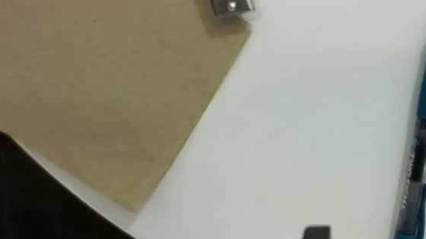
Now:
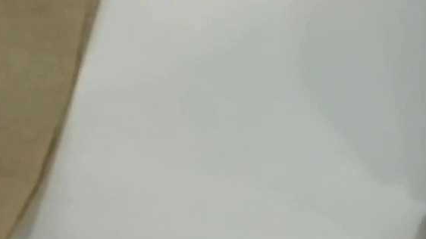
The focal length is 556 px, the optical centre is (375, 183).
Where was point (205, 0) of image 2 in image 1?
[295, 77]
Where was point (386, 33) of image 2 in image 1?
[395, 113]
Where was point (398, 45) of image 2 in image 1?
[400, 120]
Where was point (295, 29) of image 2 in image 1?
[343, 102]
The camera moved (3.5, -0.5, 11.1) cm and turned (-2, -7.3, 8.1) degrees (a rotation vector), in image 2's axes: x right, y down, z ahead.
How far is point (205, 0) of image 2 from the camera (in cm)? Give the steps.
Same point in image 1: (295, 77)
Lens distortion: small
Corrected for the turn = (295, 77) rotated by (2, 7.3, -8.1) degrees = (350, 65)
Parallax in x = 350 - 205 = 145 px
Pixels from centre = 350 - 375 = -25 px
Depth = (focal length · move right - pixels from centre · move ahead) / parallax = (556 · 3.5 - (-25) · 11.1) / 145 = (1946 - (-277.5)) / 145 = 2223.5 / 145 = 15.3 cm
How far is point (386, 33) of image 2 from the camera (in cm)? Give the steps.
Same point in image 1: (395, 113)
Lens distortion: small
Corrected for the turn = (395, 113) rotated by (2, 7.3, -8.1) degrees = (455, 85)
Parallax in x = 455 - 386 = 69 px
Pixels from centre = 455 - 375 = 80 px
Depth = (focal length · move right - pixels from centre · move ahead) / parallax = (556 · 3.5 - 80 · 11.1) / 69 = (1946 - 888) / 69 = 1058 / 69 = 15.3 cm
